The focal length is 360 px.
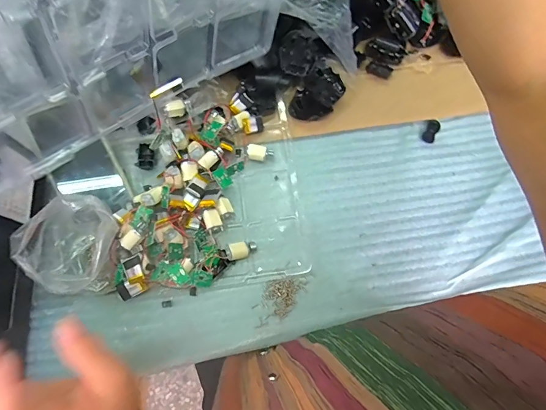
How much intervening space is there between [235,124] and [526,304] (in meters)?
0.39

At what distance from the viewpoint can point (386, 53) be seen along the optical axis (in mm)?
553

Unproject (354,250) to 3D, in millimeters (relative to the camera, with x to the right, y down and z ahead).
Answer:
(105, 58, 461)

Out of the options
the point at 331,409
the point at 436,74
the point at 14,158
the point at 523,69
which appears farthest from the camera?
the point at 436,74

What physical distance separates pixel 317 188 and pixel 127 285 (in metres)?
0.27

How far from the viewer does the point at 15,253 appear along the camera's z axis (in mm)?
361

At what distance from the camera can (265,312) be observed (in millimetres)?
439

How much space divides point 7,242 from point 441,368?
40.2 centimetres

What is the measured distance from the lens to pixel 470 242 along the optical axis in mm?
463

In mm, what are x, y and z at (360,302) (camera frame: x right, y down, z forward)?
(109, 122, 446)

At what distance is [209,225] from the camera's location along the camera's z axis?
44.5 cm

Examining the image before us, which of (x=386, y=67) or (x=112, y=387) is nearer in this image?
(x=112, y=387)

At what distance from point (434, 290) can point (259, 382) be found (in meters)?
0.25

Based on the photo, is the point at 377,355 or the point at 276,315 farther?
the point at 276,315

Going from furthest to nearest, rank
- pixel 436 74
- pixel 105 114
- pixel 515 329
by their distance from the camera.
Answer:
pixel 436 74 → pixel 105 114 → pixel 515 329

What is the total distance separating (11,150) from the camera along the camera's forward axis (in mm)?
425

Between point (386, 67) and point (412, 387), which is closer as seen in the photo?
point (412, 387)

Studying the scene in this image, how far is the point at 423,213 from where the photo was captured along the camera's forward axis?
47.8 centimetres

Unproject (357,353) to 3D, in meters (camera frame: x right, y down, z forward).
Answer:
(0.060, 0.105, 0.253)

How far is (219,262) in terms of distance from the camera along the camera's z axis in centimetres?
44.2

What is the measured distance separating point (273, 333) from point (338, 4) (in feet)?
1.37

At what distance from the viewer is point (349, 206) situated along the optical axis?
1.578 ft

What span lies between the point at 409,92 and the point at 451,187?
0.16 metres
